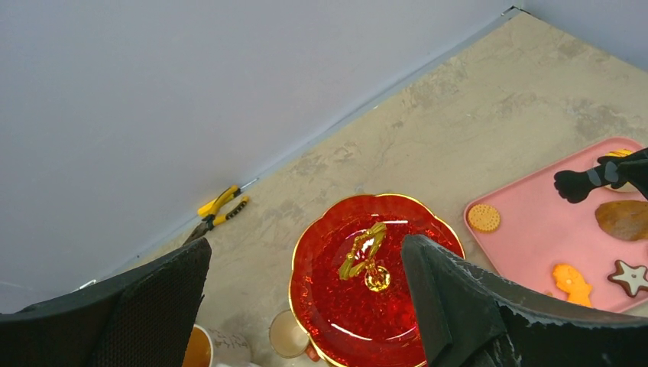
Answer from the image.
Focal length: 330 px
Prompt: If the gold handle slides right in the image, does the sideways gap between it and the round yellow biscuit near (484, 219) get smaller?
a. no
b. yes
Response: b.

Prompt: When rendering a z-buffer whose values increase with distance from the camera, which has the smaller value, the round yellow biscuit or the gold handle?
a. the gold handle
b. the round yellow biscuit
Response: a.

Prompt: To stack the gold handle on top of the round yellow biscuit, which way across the picture must the gold handle be moved, left or right?
a. right
b. left
Response: a.

Prompt: Suppose someone stood far beyond both objects, looking straight back toward the camera. Which would be nearer to them, the gold handle or the round yellow biscuit?
a. the round yellow biscuit
b. the gold handle
Response: a.

